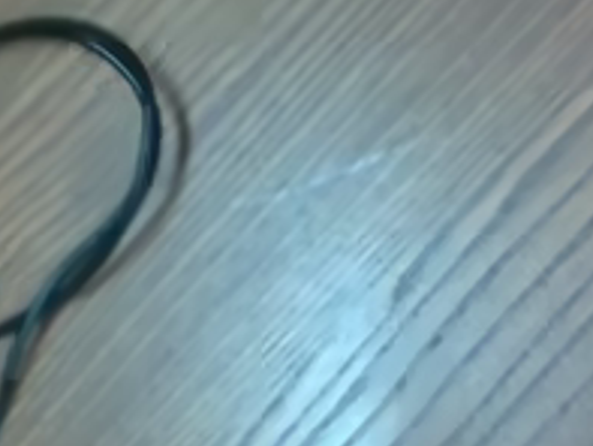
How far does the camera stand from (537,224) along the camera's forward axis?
1.140ft

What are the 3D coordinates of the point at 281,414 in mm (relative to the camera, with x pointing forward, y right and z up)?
(353, -7, -67)

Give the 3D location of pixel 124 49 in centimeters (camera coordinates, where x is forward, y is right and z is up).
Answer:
(38.7, -6.9, 6.9)

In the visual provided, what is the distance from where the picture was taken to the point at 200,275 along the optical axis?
367mm

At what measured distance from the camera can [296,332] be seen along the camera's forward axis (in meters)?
0.357

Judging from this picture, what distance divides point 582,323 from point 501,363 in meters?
0.027

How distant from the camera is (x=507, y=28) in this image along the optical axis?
14.15 inches

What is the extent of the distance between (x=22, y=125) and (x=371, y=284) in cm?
15.5

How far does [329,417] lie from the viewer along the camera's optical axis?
349 mm

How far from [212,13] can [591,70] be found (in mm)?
135

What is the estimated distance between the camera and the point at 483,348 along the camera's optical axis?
1.129 ft

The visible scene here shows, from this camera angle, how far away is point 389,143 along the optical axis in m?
0.361

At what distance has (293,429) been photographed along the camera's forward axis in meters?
0.351

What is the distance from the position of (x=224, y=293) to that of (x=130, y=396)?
52 millimetres

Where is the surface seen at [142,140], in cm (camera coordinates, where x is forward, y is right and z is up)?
(37.8, -6.0, 3.2)

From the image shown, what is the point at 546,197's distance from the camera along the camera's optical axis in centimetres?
34.8

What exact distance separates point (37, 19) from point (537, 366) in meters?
0.231
